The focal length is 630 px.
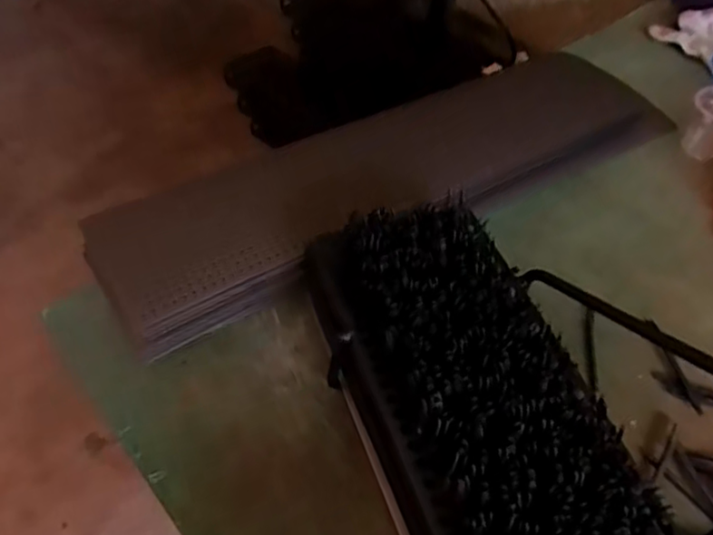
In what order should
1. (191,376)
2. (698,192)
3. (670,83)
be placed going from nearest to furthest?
(191,376)
(698,192)
(670,83)

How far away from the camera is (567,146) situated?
2.339 feet

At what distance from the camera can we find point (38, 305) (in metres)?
1.183

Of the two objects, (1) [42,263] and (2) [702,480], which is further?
(1) [42,263]

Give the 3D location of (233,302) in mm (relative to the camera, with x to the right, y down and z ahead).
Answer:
(-104, 30, 537)

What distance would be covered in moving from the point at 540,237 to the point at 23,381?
0.908 m

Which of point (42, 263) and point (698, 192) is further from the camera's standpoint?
point (42, 263)

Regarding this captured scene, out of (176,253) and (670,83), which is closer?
(176,253)

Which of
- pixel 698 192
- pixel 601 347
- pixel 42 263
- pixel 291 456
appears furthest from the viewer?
pixel 42 263

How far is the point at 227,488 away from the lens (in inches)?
17.53

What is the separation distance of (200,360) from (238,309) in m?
0.053

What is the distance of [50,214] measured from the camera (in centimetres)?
125.9

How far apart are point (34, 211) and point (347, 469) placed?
3.413 ft

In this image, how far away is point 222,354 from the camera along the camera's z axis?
1.748 feet

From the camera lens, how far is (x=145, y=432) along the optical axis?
1.565 feet

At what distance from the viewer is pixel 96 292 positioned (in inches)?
21.45

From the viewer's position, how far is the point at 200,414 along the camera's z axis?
0.493 m

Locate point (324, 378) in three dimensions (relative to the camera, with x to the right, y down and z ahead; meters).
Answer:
(-0.026, 0.091, 0.518)

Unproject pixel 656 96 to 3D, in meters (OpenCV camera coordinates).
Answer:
(0.414, -0.236, 0.876)

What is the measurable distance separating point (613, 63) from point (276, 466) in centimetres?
75.7

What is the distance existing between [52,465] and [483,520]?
0.886 m

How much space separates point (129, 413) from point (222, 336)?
0.319ft

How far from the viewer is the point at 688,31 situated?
926mm
